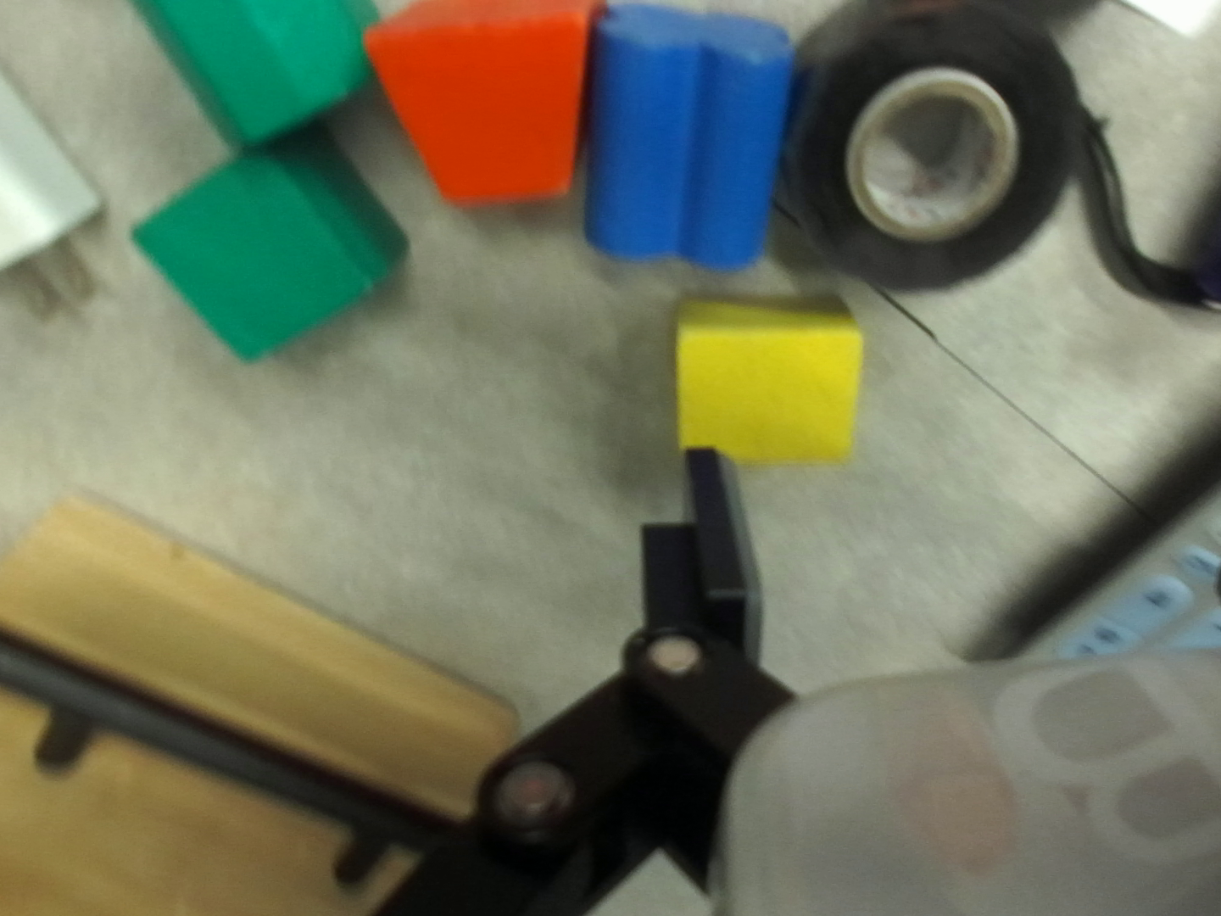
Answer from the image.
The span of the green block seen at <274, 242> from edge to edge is 5 centimeters.
